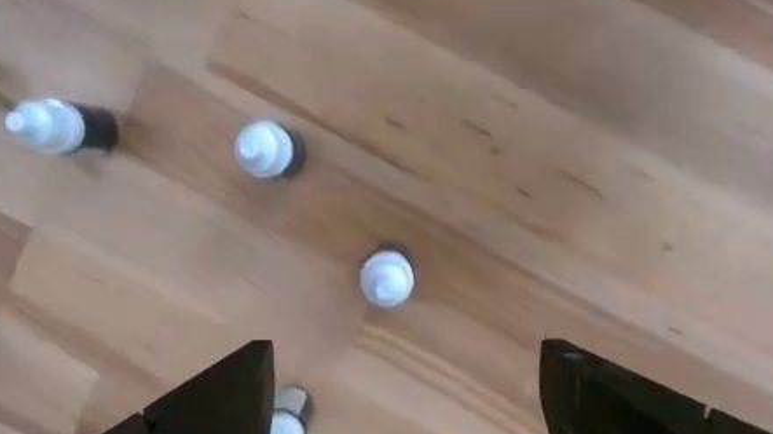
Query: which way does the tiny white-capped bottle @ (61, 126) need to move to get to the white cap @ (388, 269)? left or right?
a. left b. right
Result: b
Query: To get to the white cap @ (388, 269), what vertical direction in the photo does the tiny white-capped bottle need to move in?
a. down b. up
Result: a
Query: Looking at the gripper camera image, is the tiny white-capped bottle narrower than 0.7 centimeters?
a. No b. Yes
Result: a
